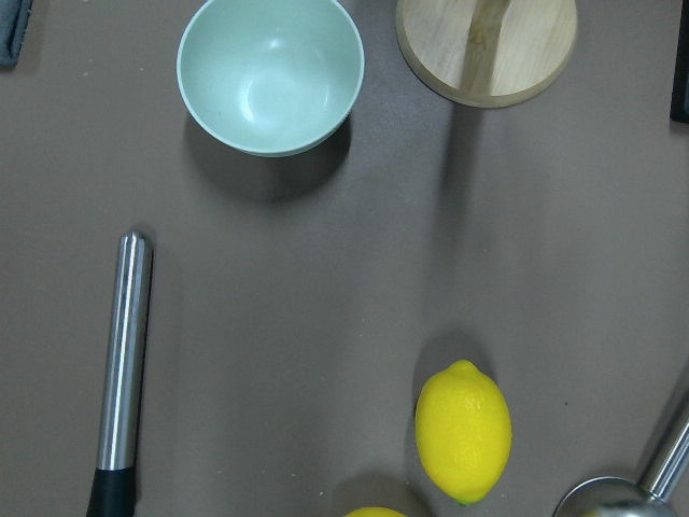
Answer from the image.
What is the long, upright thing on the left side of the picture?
It is a shiny metal rod-like tool with a black end, a bit like a muddler.

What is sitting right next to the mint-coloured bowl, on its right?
A round wooden object with a raised bar across it is to the right of the bowl.

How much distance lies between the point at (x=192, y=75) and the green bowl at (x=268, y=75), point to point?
0.067m

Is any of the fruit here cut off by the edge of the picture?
Yes, one yellow fruit is cut off by the bottom edge.

